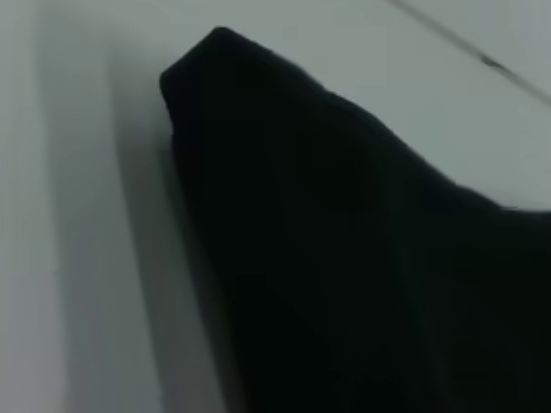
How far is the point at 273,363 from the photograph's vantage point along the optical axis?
23.5 cm

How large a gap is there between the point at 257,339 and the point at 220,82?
5.5 cm

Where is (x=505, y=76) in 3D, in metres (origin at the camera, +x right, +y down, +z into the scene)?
(0.082, -0.047, 0.430)

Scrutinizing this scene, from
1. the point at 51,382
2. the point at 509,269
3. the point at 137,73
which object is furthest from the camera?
the point at 509,269

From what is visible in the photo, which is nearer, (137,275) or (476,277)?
(137,275)

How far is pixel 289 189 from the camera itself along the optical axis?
0.244m

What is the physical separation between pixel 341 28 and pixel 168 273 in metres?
0.134

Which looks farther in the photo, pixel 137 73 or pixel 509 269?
pixel 509 269

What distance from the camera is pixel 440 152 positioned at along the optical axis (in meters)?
0.358

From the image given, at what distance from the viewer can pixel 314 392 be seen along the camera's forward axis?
0.232m

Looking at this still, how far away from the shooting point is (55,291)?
0.206 m

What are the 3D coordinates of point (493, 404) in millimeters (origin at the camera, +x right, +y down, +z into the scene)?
(51, 46, 291)

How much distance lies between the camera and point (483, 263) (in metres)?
0.319

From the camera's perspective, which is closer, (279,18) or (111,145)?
(111,145)

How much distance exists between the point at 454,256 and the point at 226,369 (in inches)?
3.73

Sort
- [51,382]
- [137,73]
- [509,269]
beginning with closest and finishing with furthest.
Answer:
[51,382] → [137,73] → [509,269]

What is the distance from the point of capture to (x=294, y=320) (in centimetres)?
23.6

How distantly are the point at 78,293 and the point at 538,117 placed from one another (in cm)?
26.4

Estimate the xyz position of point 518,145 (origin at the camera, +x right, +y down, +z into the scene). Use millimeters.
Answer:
(82, -21, 410)

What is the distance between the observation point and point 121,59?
0.252 metres

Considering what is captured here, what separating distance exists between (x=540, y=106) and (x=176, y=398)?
263 mm

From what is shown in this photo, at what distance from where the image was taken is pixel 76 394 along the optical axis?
0.199m
